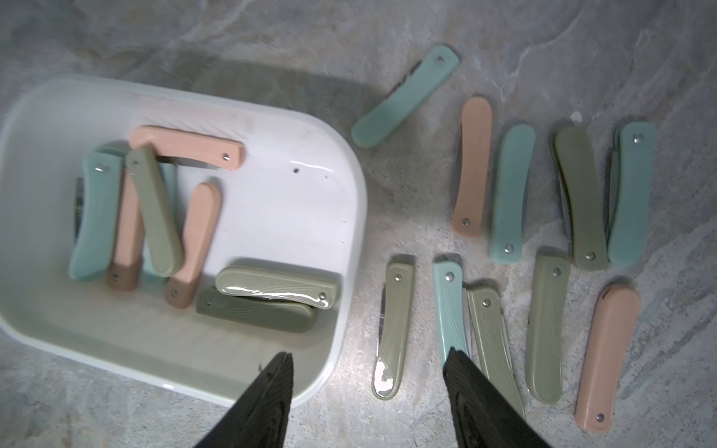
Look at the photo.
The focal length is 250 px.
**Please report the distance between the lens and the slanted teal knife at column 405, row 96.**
19.8 cm

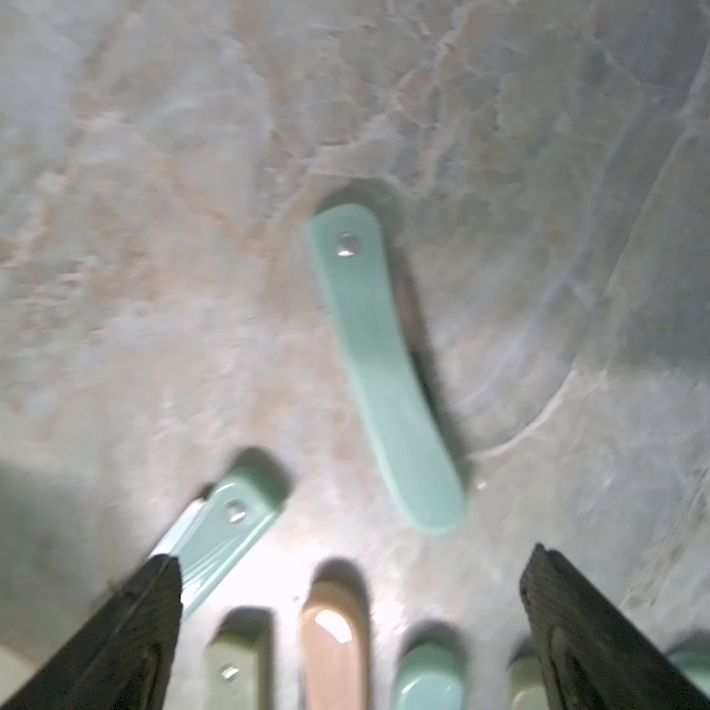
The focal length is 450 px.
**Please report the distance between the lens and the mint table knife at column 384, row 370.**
14.0 cm

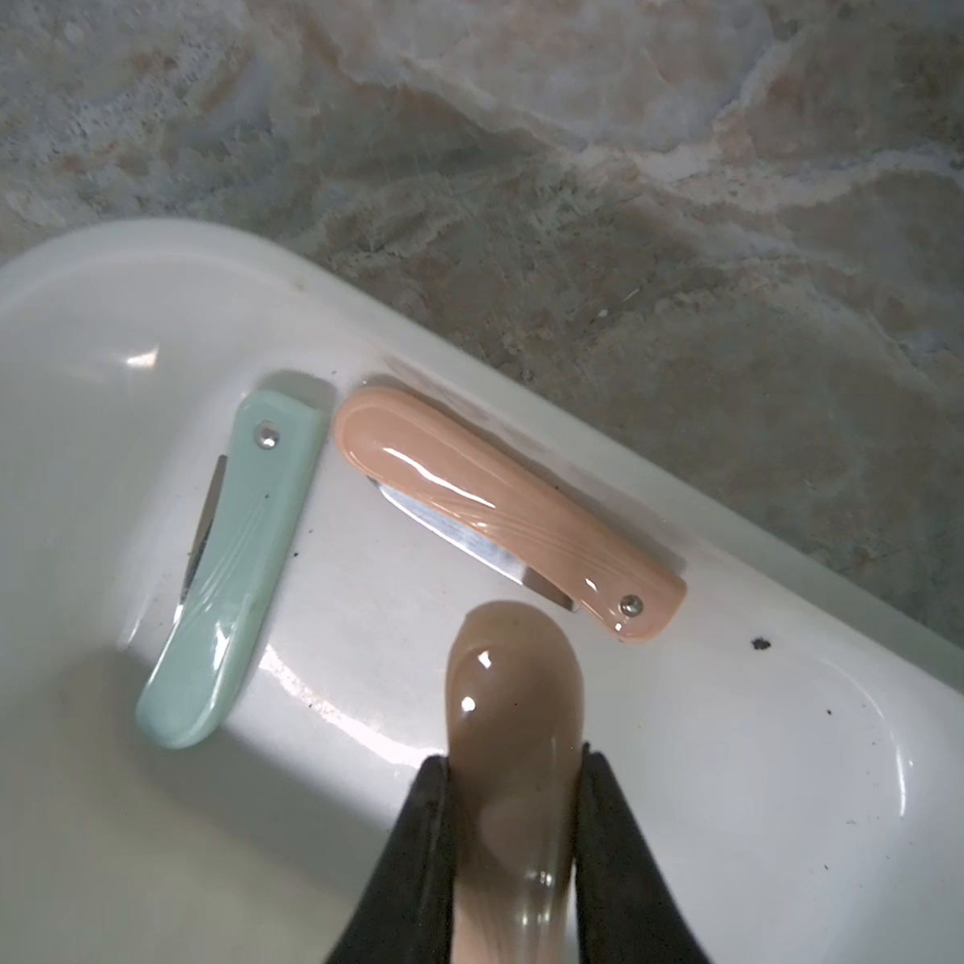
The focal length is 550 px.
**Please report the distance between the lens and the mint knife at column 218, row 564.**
14.3 cm

